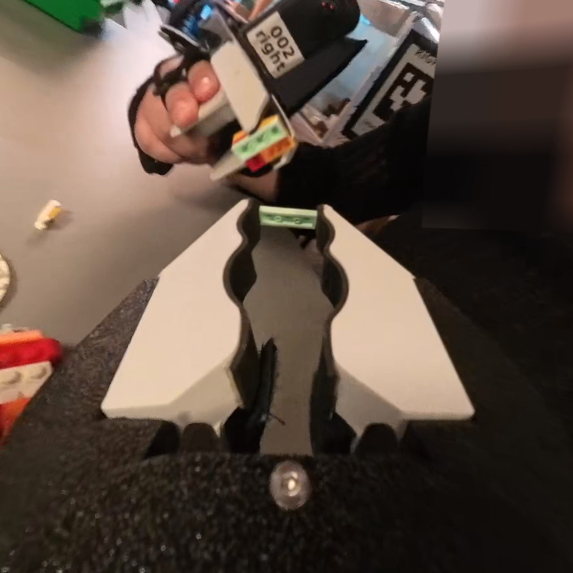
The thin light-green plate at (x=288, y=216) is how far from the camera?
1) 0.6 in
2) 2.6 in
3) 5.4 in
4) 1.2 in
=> 3
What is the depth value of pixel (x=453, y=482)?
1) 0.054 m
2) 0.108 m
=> 1
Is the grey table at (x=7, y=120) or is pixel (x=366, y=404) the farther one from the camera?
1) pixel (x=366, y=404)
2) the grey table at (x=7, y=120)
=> 2
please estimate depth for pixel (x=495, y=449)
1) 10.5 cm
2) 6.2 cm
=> 2
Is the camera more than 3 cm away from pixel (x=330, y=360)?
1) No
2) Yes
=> 2
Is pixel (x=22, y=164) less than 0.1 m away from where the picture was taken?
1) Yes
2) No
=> 2
